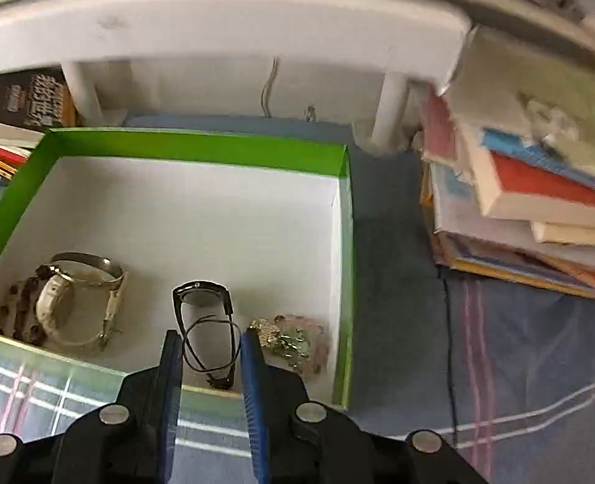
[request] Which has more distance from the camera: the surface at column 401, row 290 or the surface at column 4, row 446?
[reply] The surface at column 401, row 290
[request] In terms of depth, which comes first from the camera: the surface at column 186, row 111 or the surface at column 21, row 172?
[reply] The surface at column 21, row 172
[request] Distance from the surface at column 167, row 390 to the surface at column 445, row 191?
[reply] 24.5 centimetres
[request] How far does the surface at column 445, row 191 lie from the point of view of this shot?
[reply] 26.9 centimetres
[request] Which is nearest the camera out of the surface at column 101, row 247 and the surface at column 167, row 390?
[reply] The surface at column 167, row 390
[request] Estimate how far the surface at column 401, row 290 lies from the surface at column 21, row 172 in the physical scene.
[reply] 33.9 centimetres
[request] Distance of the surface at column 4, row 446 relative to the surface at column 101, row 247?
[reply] 27.5 centimetres
